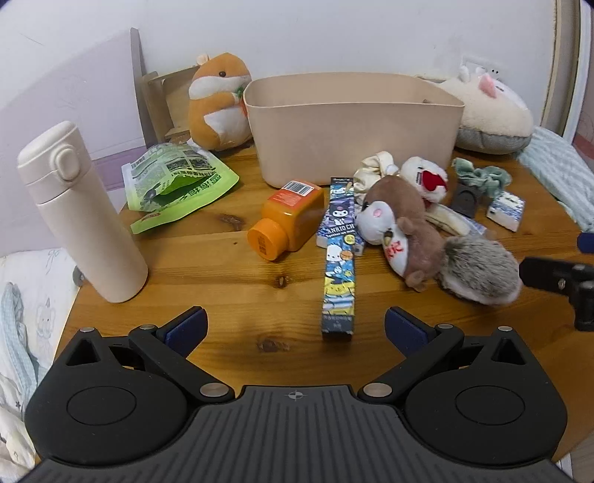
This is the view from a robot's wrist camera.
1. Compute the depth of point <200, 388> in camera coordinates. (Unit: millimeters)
61
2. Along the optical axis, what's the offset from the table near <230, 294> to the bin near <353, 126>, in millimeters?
39
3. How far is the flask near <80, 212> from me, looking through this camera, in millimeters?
169
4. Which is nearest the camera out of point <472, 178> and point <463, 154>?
point <472, 178>
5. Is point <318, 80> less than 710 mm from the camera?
yes
